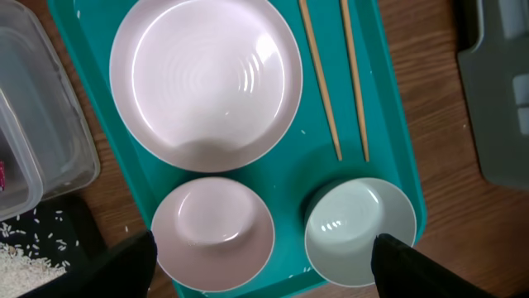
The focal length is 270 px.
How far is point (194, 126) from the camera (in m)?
0.283
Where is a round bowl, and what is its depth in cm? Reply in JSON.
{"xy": [360, 208], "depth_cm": 31.3}
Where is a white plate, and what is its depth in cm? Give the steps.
Pixel: (207, 73)
Endpoints: (111, 86), (302, 86)
Size in pixels = 302 - 111 = 191 px
True size ≈ 18.4 cm
Distance = focal length * true size / size in pixels = 270 * 18.4 / 191 = 26.0 cm
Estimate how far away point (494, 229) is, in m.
0.345
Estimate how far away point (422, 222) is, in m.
0.314
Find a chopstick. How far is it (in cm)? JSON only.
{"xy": [312, 45], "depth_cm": 27.8}
